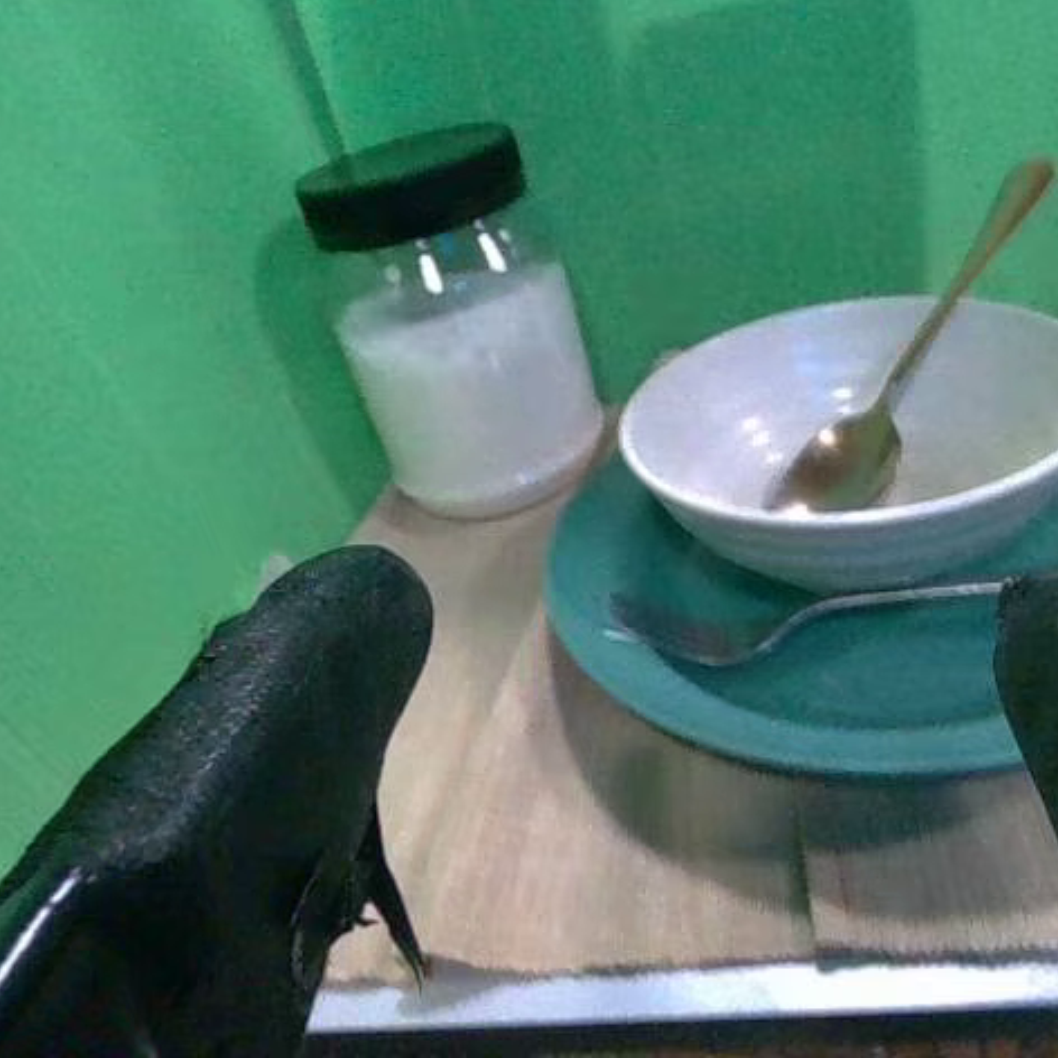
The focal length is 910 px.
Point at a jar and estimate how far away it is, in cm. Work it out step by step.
Pixel: (456, 319)
Edges: (349, 358), (567, 289)
Apparent span = √((567 - 349)² + (358 - 289)²) = 229 px
True span ≈ 9.5 cm
Distance from the camera = focal length × true span / apparent span = 910 × 9.5 / 229 = 37.8 cm
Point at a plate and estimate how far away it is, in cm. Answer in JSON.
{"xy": [875, 689], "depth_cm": 25.3}
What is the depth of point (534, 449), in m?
0.39
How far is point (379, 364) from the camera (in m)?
0.36
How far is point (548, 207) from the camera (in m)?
0.43
